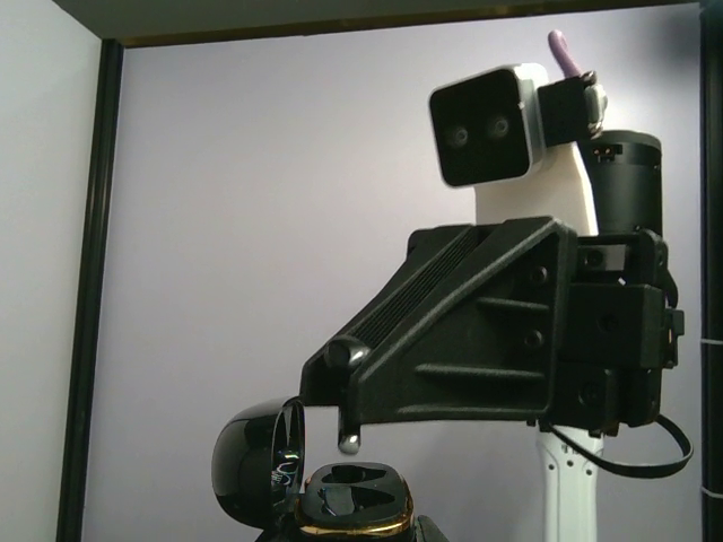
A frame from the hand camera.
By my estimate, the surface at (279, 324) is 0.83 m from the camera.
From where the picture was taken, the surface at (560, 104) is about 0.18 m away.
Measured from the camera, the surface at (651, 455) is 0.70 m away.
